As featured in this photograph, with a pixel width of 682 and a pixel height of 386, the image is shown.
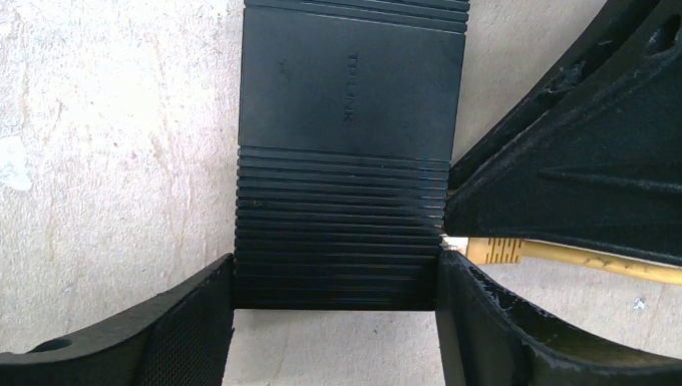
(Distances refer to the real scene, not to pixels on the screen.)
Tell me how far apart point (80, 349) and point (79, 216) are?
0.094 m

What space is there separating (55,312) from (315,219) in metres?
0.101

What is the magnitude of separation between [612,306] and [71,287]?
0.217 meters

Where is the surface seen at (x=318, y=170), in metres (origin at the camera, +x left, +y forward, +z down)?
(0.006, 0.130, -0.007)

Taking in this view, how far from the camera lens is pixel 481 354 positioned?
0.093 metres

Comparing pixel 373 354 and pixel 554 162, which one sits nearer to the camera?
pixel 554 162

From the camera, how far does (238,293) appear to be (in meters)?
0.134

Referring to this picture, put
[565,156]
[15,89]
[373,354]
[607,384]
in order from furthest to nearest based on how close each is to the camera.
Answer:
[373,354] → [15,89] → [565,156] → [607,384]

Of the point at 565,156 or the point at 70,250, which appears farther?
the point at 70,250

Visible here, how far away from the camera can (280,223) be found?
13.1cm

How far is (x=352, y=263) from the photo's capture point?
13.6 cm

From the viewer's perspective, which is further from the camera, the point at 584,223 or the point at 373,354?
the point at 373,354

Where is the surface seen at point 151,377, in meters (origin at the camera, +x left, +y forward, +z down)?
(0.033, 0.078, 0.033)

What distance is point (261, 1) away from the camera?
0.120m

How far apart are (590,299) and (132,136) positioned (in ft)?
0.634

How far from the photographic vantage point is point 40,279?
15.3 cm

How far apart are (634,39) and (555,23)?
69 mm

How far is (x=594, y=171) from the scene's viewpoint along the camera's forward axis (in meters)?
0.114

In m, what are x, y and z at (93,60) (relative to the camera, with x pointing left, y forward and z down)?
(0.079, 0.141, -0.042)

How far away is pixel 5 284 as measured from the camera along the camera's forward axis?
15.2cm

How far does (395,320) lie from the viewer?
0.567 ft

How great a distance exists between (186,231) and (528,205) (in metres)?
0.115

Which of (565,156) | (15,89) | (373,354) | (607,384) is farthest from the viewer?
(373,354)
